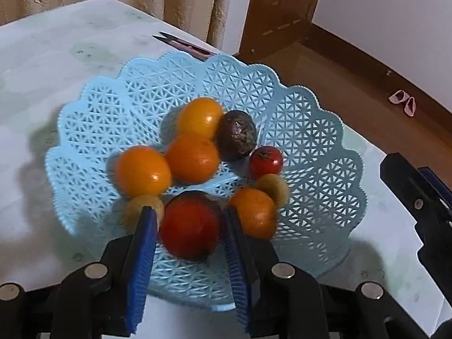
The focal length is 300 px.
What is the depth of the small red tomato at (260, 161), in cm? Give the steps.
Actual size ≈ 2.7 cm
Endpoints: (249, 165), (282, 156)
Size in the image = √((282 - 249)² + (165 - 156)²) = 34 px
Distance = focal length × actual size / size in the image = 300 × 2.7 / 34 = 23.8 cm
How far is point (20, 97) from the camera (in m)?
0.279
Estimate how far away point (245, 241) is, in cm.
9.2
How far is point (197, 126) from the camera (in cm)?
23.1
